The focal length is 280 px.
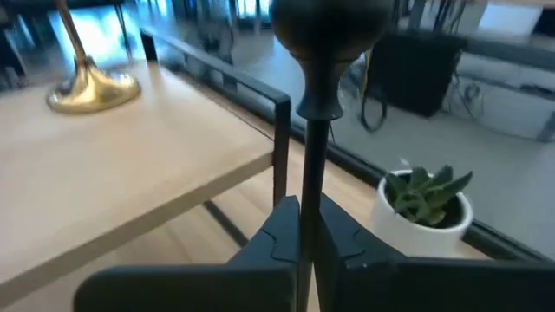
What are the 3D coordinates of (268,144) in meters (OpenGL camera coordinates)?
(-0.004, 0.008, -0.175)

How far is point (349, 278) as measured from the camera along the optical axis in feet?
0.196

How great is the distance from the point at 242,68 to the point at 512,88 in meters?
2.396

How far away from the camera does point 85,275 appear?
26.2 centimetres

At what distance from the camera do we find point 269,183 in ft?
1.207

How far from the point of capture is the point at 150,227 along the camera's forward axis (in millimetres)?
135

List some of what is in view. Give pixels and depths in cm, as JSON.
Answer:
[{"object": "black holder", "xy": [318, 52], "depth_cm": 6.6}]

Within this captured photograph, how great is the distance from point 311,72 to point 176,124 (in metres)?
0.148

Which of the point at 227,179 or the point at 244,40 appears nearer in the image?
the point at 227,179

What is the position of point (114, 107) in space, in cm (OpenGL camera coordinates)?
(-12.4, 3.9, -21.4)

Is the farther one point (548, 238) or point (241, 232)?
point (548, 238)

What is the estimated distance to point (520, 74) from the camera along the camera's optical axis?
7.385 ft

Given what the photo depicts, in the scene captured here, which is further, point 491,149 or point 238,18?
point 238,18

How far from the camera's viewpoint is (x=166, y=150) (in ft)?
0.560

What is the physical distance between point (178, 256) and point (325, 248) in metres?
0.244

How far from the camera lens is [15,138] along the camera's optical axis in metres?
0.180

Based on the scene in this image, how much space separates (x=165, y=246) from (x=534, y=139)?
2639mm

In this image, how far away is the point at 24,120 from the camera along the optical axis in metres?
0.199
